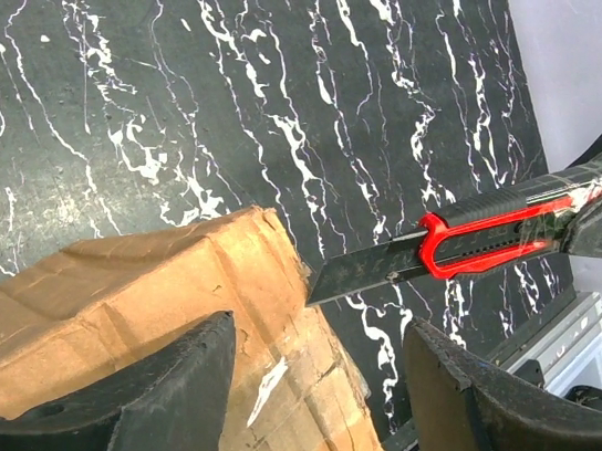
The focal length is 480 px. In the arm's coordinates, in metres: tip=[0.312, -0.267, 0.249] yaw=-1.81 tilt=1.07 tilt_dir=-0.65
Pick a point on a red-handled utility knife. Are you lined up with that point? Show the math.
Red-handled utility knife: pixel (496, 229)
Going straight down, the gripper lands at: (285, 324)
Gap right in the image ≈ 0.077 m
Gap up in the image ≈ 0.035 m
Image right, in the arm's axes = (cos(yaw), sin(yaw)) = (cos(-1.81), sin(-1.81)) = (-0.237, -0.972)
Image up, in the arm's axes = (-sin(yaw), cos(yaw)) = (0.972, -0.237)
Move = gap right × image right + gap up × image up = 0.077 × (-0.237, -0.972) + 0.035 × (0.972, -0.237) = (0.016, -0.083) m
New position = tip + move = (0.312, -0.267) + (0.016, -0.083) = (0.328, -0.350) m
Distance to move = √(0.016² + (-0.083)²) = 0.085 m
Lined up (within 0.02 m)? 0.085 ≥ 0.02, so no
